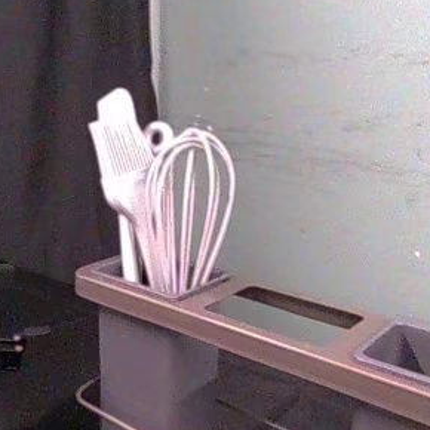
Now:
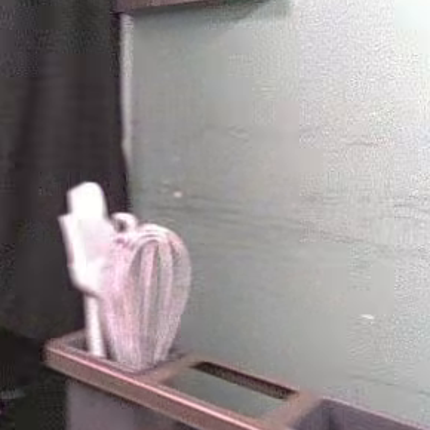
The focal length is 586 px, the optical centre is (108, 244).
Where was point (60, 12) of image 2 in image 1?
out of view
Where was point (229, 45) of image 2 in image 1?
out of view
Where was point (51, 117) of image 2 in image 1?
[73, 45]
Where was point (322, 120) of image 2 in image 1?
[370, 39]
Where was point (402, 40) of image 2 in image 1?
out of view
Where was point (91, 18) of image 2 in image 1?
out of view
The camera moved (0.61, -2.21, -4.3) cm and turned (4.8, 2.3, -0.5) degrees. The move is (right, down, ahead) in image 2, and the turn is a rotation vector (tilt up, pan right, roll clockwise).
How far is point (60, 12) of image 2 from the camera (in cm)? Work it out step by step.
Match in image 1: out of view, so can't triangulate
Depth by eye ~ 91.7 cm
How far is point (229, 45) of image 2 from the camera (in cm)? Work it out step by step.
Match in image 1: out of view, so can't triangulate
Depth by eye ~ 86.5 cm
